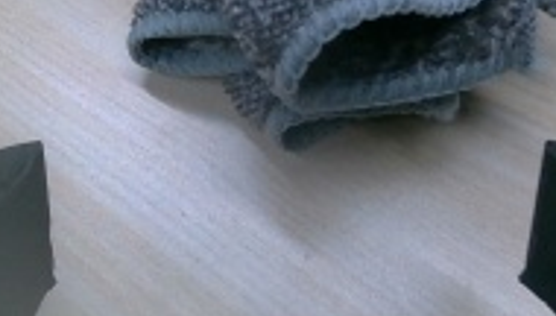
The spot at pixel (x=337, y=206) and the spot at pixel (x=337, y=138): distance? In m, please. 0.017 m
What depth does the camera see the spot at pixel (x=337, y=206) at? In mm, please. 141 mm
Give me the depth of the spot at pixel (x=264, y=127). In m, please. 0.138 m
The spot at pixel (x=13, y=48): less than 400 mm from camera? yes
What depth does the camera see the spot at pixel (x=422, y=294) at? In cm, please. 13.2 cm
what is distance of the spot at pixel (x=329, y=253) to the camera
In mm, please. 136 mm
